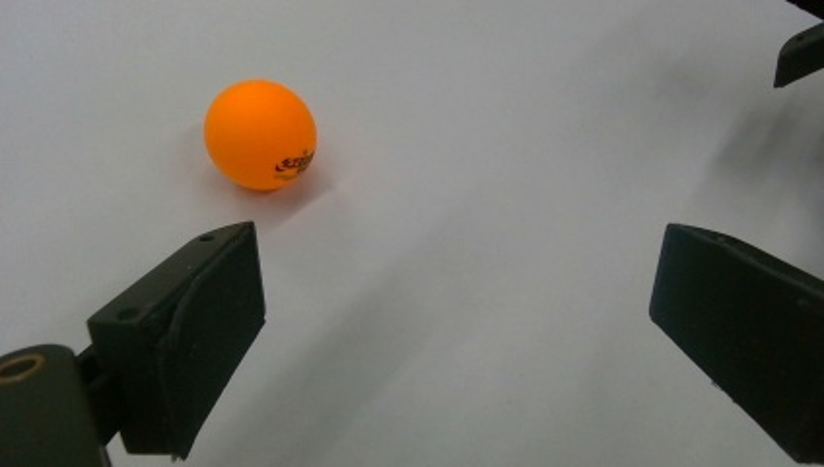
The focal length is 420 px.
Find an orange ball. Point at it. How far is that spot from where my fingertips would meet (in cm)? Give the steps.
Where the fingertips would meet: at (449, 241), depth ≈ 11.2 cm
Orange ball: at (259, 125), depth ≈ 14.4 cm
Forward = object depth − fingertip depth = 14.4 − 11.2 = 3.2 cm
Right of the fingertips ≈ -6.2 cm
Down from the fingertips ≈ -3.9 cm
Distance = √(forward² + right² + down²) = √(3.2² + (-6.2)² + (-3.9)²) = 8.0 cm
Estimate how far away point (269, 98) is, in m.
0.148
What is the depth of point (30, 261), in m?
0.142
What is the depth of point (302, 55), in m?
0.213
